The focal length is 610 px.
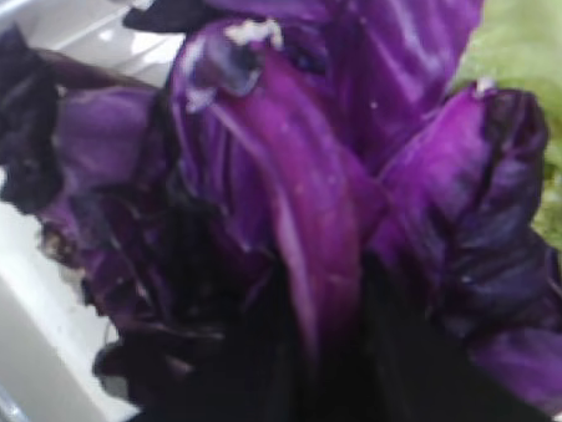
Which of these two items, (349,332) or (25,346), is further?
(25,346)

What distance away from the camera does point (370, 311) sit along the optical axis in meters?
0.09

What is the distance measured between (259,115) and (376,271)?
0.116 ft

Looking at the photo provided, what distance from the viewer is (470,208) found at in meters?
0.11

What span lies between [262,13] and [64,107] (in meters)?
0.04

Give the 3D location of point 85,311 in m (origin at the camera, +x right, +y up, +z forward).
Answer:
(-0.045, -0.023, 0.150)

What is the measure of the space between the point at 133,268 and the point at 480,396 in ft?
0.22

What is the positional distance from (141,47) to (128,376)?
0.214ft

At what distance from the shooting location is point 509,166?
4.16 inches

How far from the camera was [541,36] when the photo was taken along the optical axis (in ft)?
0.33

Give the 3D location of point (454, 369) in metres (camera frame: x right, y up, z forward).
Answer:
(0.022, -0.020, 0.077)

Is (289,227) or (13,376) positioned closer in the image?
(289,227)

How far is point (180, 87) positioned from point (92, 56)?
0.132 feet

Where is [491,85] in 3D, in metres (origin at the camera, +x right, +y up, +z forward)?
(0.037, 0.022, 0.105)

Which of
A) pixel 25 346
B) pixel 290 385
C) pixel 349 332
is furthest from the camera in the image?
pixel 25 346

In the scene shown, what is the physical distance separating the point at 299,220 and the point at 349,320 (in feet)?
0.06

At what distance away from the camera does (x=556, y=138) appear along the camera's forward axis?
0.11 meters

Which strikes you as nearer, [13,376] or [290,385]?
[290,385]

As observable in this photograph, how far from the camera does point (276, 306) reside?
0.314 ft

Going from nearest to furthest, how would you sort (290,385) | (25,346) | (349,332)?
(290,385) < (349,332) < (25,346)

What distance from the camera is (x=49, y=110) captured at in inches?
4.16

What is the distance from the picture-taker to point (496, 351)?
0.384 ft

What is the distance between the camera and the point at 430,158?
0.11 metres
